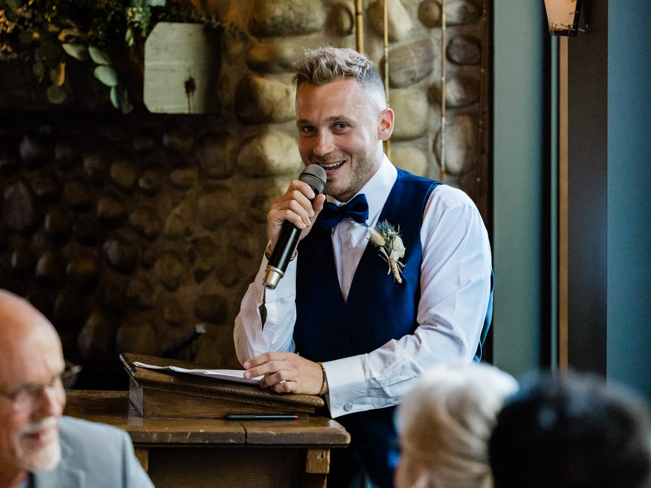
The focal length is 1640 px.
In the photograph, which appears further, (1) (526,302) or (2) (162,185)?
(2) (162,185)

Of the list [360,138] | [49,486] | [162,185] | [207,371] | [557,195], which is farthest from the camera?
[162,185]

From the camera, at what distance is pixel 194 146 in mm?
6931

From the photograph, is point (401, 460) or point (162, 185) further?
point (162, 185)

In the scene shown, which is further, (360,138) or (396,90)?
(396,90)

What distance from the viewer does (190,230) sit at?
6.98 meters

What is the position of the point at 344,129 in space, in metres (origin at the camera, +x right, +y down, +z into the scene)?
(0.05, -0.31, 4.37)

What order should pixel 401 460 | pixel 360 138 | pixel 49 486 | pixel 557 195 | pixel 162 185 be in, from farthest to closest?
pixel 162 185 → pixel 557 195 → pixel 360 138 → pixel 49 486 → pixel 401 460

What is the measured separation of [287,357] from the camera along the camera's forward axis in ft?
12.5

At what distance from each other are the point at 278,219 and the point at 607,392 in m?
2.46

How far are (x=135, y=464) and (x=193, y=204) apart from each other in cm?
441

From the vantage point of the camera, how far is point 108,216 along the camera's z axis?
24.7 ft

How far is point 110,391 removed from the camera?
4267mm

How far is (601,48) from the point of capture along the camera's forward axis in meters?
4.06

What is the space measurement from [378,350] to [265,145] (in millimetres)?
2446

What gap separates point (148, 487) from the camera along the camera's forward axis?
8.60ft

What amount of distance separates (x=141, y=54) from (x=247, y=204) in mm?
728

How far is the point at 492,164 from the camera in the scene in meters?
6.00

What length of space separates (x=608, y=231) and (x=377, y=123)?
32.2 inches

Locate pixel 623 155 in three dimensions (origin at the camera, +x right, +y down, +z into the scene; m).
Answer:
(0.72, -0.21, 3.99)

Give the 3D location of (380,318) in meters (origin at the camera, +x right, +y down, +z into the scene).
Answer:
(0.14, 0.19, 4.15)

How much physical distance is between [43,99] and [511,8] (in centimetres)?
222

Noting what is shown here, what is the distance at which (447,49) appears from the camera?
615cm
